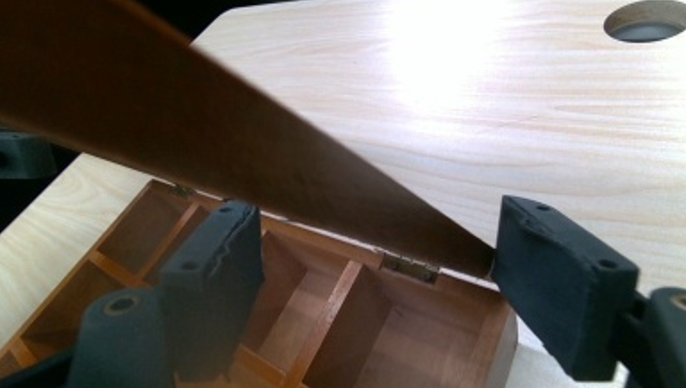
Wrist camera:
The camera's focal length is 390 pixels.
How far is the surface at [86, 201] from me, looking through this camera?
Approximately 41.4 cm.
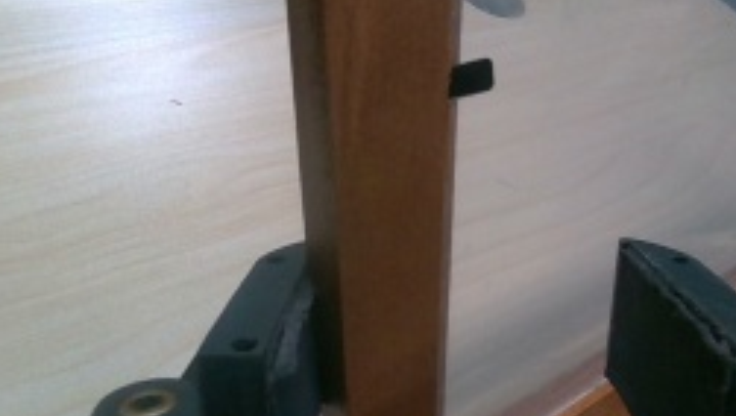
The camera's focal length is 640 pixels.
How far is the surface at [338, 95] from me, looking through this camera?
Approximately 6.7 cm.
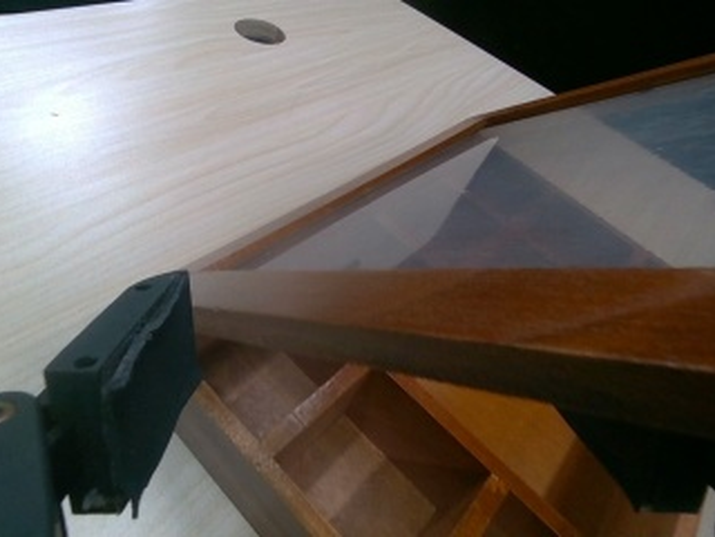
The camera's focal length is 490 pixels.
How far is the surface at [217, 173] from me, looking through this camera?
Approximately 31.4 cm.
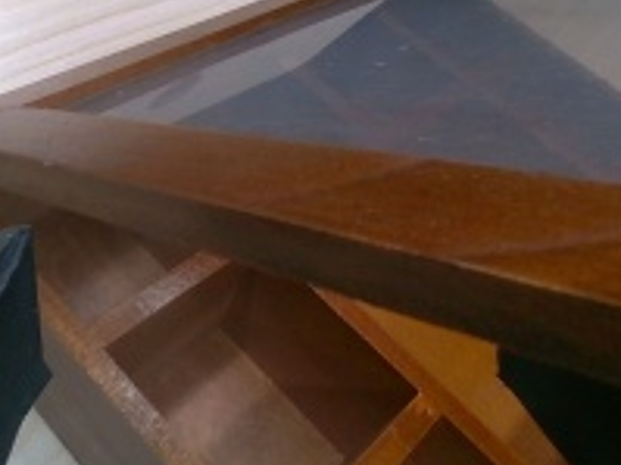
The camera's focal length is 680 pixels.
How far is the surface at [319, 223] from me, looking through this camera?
Approximately 7.7 cm.
